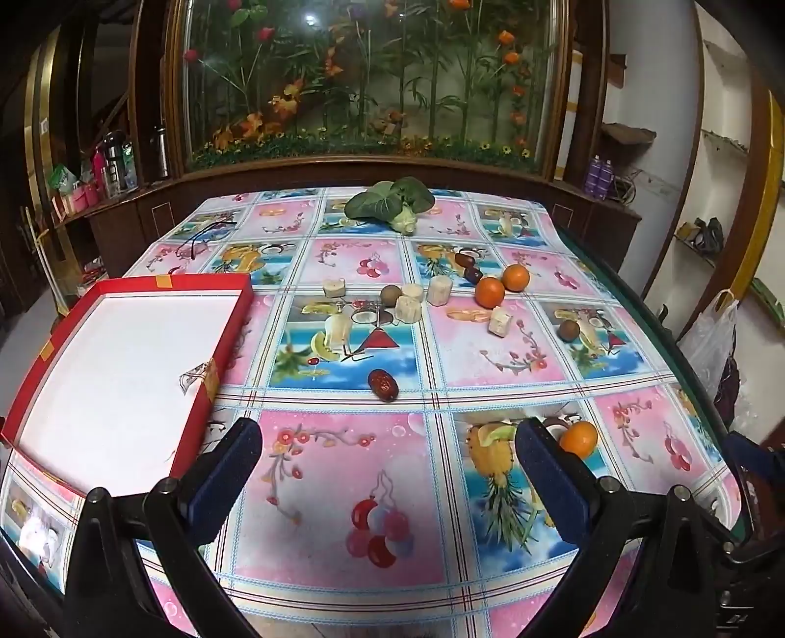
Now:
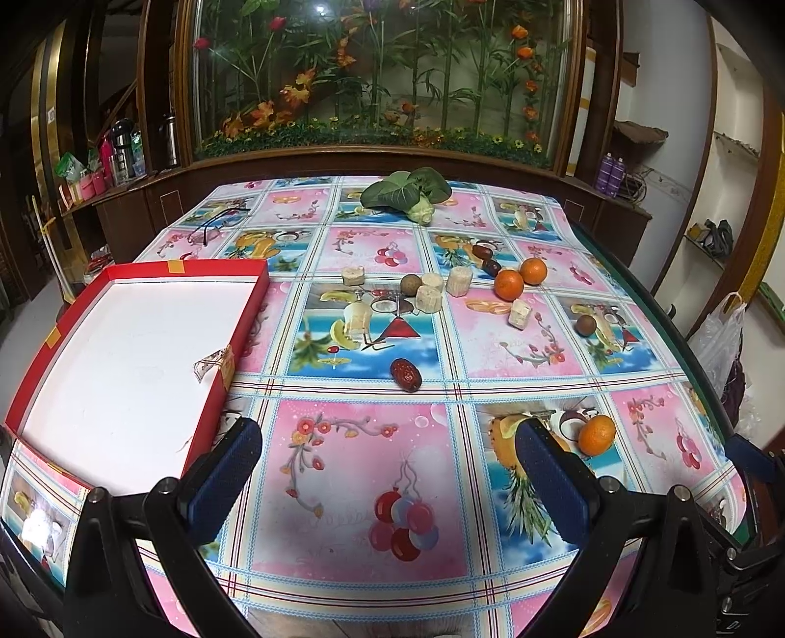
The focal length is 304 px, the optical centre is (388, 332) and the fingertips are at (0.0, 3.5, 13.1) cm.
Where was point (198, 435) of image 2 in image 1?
[183, 445]
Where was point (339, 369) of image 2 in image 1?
[319, 380]
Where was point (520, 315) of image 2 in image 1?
[500, 323]
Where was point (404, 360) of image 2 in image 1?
[381, 371]
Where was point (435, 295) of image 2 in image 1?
[414, 305]
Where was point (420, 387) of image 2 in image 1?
[397, 397]
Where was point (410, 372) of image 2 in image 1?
[386, 383]
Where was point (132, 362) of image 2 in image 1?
[121, 375]
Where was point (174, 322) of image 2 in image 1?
[161, 336]
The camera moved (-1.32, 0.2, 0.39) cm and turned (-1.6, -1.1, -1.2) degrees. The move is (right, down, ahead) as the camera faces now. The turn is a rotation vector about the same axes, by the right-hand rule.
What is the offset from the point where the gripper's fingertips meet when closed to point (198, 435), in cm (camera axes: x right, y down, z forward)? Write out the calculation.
Same point in image 1: (183, 445)
Lens distortion: too large to triangulate
Depth: about 15.1 cm
Right of the camera: about -11.6 cm
Down from the camera: about 6.3 cm
Offset = (right, down, depth) - fingertips = (-11.6, 6.3, 15.1) - (0.0, 3.5, 13.1) = (-11.6, 2.8, 2.0) cm
Is that point where the fingertips would close? no
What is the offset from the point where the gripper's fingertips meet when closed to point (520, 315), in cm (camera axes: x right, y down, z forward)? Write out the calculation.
Same point in image 1: (500, 323)
Lens distortion: too large to triangulate
Depth: about 26.9 cm
Right of the camera: about 12.5 cm
Down from the camera: about -1.6 cm
Offset = (right, down, depth) - fingertips = (12.5, -1.6, 26.9) - (0.0, 3.5, 13.1) = (12.5, -5.1, 13.8) cm
Is that point where the fingertips would close? no
